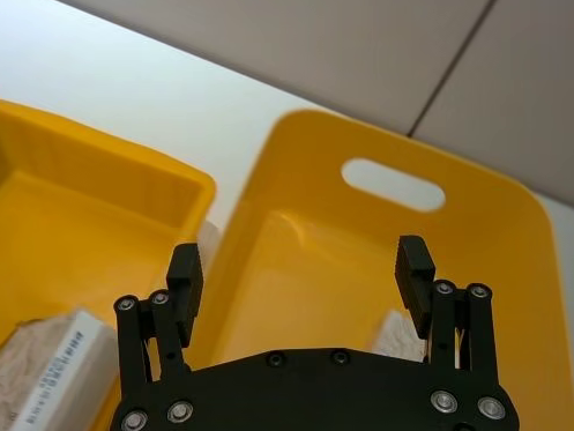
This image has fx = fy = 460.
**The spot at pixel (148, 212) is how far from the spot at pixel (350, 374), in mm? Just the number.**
269

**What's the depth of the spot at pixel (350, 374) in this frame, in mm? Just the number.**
117

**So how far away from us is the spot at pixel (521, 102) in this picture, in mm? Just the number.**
403

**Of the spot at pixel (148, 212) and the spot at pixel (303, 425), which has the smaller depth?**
spot at pixel (303, 425)

